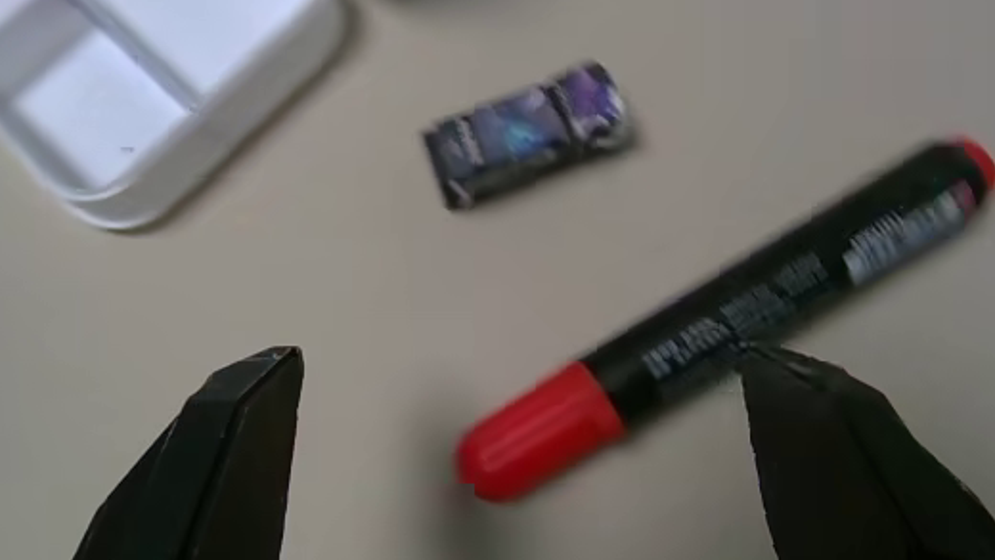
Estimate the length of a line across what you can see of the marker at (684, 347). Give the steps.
Real size ≈ 12.4 cm
Opposite edges: (465, 481), (991, 160)
Size in pixels = sqrt((991 - 465)^2 + (481 - 160)^2) = 616 px
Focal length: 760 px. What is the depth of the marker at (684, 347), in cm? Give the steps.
Distance = focal length * real size / size in pixels = 760 * 12.4 / 616 = 15.3 cm
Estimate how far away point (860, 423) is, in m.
0.09
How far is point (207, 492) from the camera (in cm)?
8.2
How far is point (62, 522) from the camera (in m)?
0.16
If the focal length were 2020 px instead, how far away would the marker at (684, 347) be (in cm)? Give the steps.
Distance = focal length * real size / size in pixels = 2020 * 12.4 / 616 = 40.7 cm
